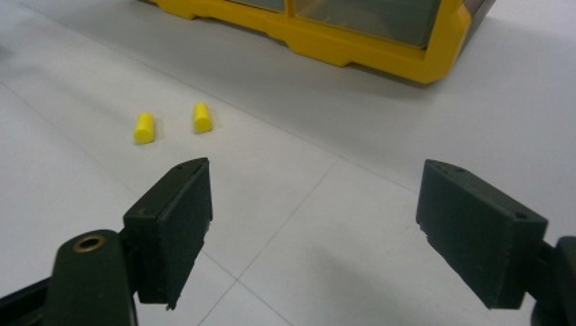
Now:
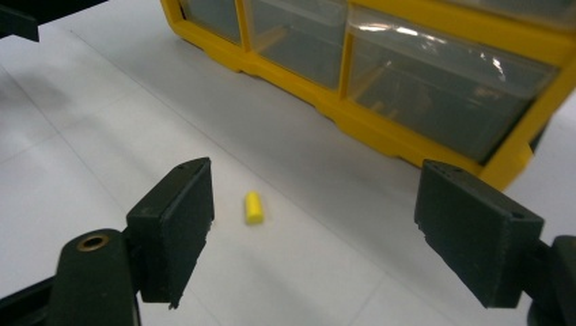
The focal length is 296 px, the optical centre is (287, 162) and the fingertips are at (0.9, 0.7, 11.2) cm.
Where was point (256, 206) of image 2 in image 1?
[203, 113]
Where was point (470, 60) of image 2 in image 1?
out of view
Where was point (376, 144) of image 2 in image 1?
[329, 55]
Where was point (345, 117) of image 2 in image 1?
[296, 32]
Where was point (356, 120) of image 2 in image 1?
[307, 32]
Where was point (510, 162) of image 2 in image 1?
[448, 24]
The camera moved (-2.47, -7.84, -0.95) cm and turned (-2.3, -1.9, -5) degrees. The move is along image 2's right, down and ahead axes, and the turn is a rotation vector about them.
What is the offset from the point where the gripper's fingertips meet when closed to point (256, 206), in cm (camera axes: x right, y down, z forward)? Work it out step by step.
Same point in image 1: (203, 113)
Lens distortion: small
With the camera's turn undone = (203, 113) rotated by (2.3, 1.9, 5) degrees = (218, 94)
Disparity in y = 94 − 206 = -112 px
Pixels from centre = 94 − 162 = -68 px
Depth = (focal length × move down − pixels from centre × move ahead) / disparity = (296 × (-7.84) − (-68) × (-0.95)) / (-112) = (-2320.64 − 64.6) / (-112) = -2385.24 / (-112) = 21.3 cm
Right of the camera = (x − centre x) × depth / focal length = (256 − 287) × 21.3 / 296 = -2.2 cm
Down from the camera = (y − centre y) × depth / focal length = (206 − 162) × 21.3 / 296 = 3.2 cm
From the fingertips = (right, down, depth) − fingertips = (-2.2, 3.2, 21.3) − (0.9, 0.7, 11.2) = (-3.1, 2.5, 10.1) cm
Between the fingers? no
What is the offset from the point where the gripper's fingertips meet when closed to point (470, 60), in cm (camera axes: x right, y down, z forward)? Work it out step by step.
Same point in image 1: out of view, so can't triangulate
Estimated depth ≈ 15.9 cm
Right of the camera = (x − centre x) × depth / focal length = (470 − 287) × 15.9 / 296 = 9.8 cm
Down from the camera = (y − centre y) × depth / focal length = (60 − 162) × 15.9 / 296 = -5.5 cm
From the fingertips = (right, down, depth) − fingertips = (9.8, -5.5, 15.9) − (0.9, 0.7, 11.2) = (8.9, -6.2, 4.7) cm
Between the fingers? no
